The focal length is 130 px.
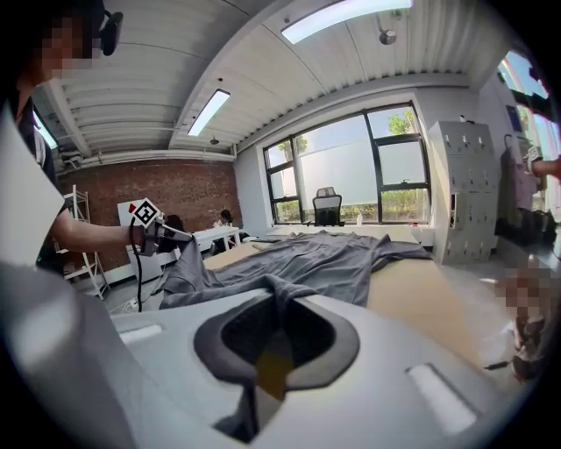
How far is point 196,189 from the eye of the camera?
3.086m

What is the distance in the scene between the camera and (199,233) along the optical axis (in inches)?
62.09

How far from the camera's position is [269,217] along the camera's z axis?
11.967 ft

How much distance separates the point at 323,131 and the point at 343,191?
1397 millimetres

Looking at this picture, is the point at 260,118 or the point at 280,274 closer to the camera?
the point at 280,274

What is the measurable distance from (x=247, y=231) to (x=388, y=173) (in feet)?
13.002

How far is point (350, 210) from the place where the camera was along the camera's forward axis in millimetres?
2544

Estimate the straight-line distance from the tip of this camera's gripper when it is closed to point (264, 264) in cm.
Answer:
43.3

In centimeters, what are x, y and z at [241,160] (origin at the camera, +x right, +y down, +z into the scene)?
(-120.1, -195.1, 370.4)

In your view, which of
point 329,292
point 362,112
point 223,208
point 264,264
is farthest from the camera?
point 223,208

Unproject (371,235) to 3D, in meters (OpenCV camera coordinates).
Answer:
(0.517, 0.060, 0.670)

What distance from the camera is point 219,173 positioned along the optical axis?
358.0 cm

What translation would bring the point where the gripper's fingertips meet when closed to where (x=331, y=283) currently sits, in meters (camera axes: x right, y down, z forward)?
(0.148, 0.110, 0.229)

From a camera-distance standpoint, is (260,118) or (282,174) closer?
(260,118)

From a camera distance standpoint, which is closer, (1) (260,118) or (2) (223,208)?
(1) (260,118)

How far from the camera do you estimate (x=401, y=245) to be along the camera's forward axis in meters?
0.466

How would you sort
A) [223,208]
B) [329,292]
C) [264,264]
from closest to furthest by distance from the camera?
[329,292] < [264,264] < [223,208]

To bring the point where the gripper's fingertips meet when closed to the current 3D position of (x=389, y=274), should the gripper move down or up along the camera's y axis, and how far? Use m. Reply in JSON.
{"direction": "down", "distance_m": 0.099}

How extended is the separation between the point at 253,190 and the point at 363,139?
2921 millimetres

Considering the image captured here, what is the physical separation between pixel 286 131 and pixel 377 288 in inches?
131.05

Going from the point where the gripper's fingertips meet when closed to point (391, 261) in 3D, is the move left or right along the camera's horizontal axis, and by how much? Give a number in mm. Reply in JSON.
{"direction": "right", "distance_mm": 401}

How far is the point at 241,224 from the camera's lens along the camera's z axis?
421.2 cm

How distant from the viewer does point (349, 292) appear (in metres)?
0.290

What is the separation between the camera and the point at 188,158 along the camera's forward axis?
9.113 feet

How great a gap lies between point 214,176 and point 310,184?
8.872ft

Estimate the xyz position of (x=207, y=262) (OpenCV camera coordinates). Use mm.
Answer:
(-398, 204, 647)

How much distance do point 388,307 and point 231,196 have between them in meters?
4.246
